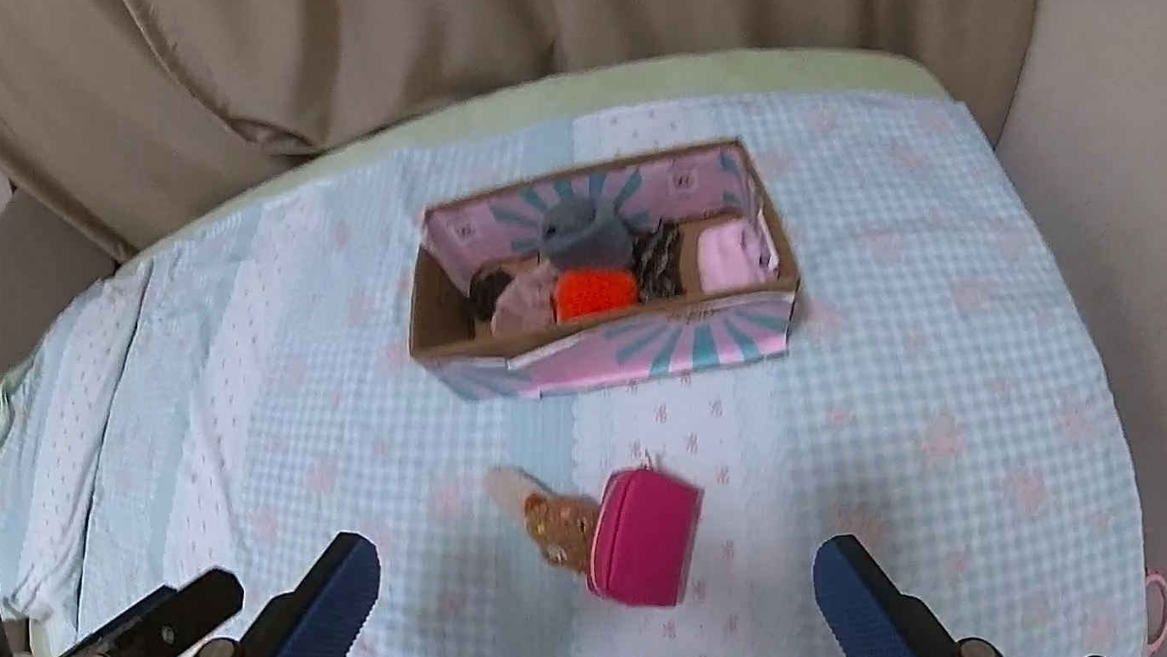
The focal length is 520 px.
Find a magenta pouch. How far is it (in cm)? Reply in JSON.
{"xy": [649, 512], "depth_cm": 35.9}
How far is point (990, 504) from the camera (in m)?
0.328
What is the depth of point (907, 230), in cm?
44.6
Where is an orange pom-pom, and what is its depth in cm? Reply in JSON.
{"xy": [583, 290], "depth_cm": 43.6}
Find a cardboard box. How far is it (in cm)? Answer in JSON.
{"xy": [697, 187], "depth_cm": 46.6}
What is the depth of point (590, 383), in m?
0.455
